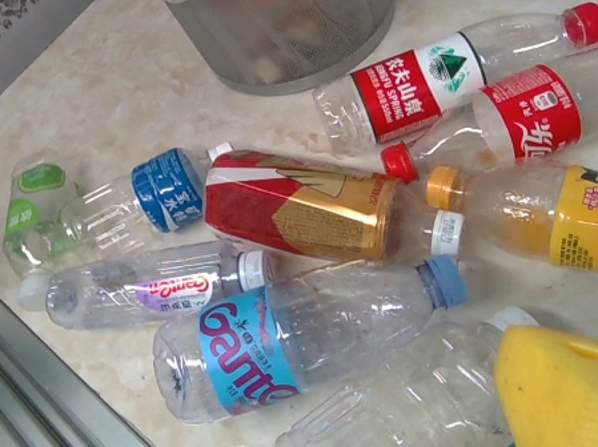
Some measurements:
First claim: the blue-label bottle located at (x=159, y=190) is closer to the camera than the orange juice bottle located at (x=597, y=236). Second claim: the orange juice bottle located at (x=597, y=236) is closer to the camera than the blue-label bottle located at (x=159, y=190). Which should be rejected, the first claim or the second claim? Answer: the first claim
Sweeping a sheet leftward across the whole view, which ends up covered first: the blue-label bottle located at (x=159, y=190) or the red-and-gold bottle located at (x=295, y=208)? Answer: the red-and-gold bottle
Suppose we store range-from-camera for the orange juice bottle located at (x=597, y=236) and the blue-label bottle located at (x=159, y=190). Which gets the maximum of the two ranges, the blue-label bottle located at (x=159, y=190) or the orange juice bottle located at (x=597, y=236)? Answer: the blue-label bottle
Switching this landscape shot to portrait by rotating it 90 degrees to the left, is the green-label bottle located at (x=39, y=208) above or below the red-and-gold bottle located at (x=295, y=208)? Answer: below
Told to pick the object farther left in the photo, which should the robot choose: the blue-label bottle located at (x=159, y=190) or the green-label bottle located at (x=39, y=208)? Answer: the green-label bottle
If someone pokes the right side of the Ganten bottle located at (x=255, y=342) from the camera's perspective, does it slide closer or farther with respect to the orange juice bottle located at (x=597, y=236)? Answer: farther
